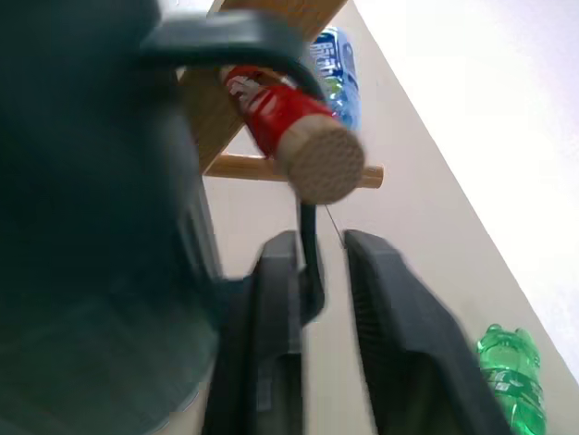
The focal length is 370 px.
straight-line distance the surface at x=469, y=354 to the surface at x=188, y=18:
7.7 centimeters
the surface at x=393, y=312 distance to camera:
6.5 centimeters
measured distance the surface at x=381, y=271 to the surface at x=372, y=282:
0.3 centimeters
